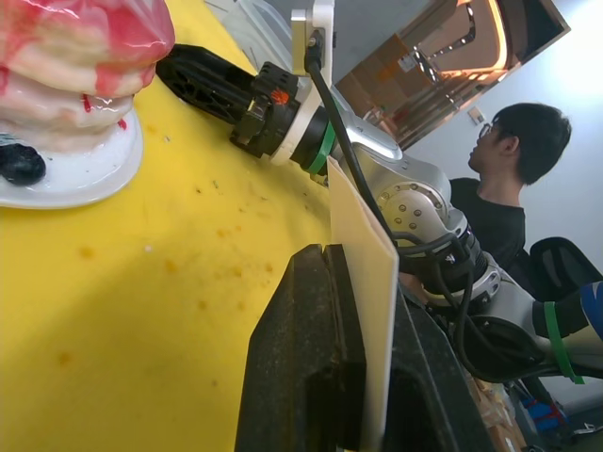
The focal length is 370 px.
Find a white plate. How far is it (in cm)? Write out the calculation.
Pixel: (82, 178)
Edges: (65, 153), (88, 204)
Span in pixels = sqrt((88 - 65)**2 + (204 - 153)**2) = 56 px
Physical span ~ 2.1 cm
Distance from the camera = focal length * physical span / span in pixels = 370 * 2.1 / 56 = 13.9 cm
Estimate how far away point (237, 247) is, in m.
0.209
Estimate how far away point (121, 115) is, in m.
0.148
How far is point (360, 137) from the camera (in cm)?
27.0
